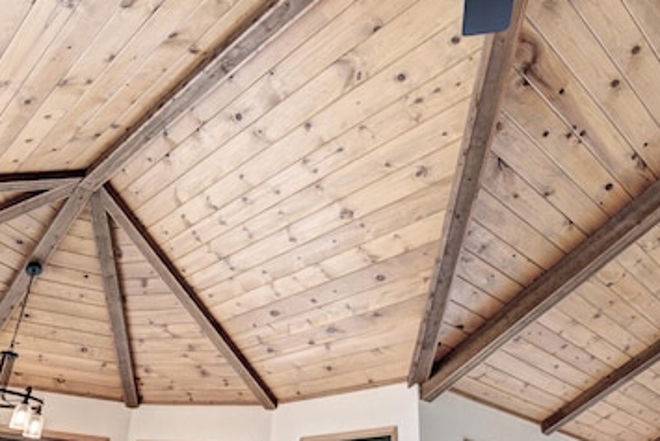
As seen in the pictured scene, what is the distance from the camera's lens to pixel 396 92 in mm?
2771

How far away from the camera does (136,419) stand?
4686 mm

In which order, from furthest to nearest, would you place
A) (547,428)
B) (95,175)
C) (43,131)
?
(547,428)
(95,175)
(43,131)

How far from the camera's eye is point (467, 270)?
3.50 meters

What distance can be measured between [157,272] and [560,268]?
254cm

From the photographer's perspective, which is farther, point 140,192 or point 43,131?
point 140,192

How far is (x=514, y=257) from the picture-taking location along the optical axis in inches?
140

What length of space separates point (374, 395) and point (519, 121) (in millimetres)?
2191

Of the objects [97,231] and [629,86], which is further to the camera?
[97,231]

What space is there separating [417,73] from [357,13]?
1.33 feet

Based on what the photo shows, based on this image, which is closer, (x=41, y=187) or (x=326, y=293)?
(x=41, y=187)

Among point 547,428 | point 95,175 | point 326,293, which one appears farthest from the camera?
point 547,428

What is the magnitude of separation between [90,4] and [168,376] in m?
3.33

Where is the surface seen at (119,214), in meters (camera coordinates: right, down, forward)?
(-1.27, -0.03, 3.38)

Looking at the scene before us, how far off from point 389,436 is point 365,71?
249 centimetres

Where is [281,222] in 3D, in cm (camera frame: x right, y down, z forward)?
(-29, 2, 338)

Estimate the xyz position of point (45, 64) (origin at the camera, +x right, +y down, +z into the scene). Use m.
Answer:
(-1.11, -0.60, 2.20)

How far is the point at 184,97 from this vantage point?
2.67m

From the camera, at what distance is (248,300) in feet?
12.8

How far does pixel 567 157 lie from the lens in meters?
3.15

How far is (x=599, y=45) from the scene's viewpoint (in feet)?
9.00

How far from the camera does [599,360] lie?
184 inches

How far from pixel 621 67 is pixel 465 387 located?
243 cm
